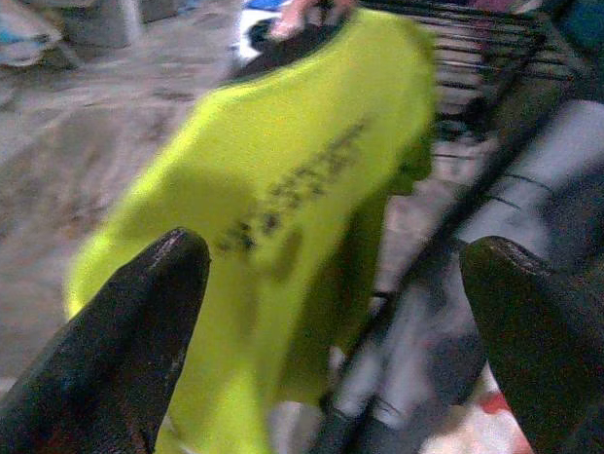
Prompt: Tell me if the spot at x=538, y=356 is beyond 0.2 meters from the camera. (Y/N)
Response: N

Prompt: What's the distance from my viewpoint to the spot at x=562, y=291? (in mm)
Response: About 70 millimeters from the camera.

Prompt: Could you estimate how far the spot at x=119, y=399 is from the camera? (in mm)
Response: Roughly 62 millimeters.

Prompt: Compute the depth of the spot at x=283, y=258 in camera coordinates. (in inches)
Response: Somewhere near 12.2 inches.

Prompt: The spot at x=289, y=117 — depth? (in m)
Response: Roughly 0.241 meters from the viewpoint.

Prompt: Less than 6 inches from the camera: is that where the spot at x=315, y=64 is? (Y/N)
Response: N

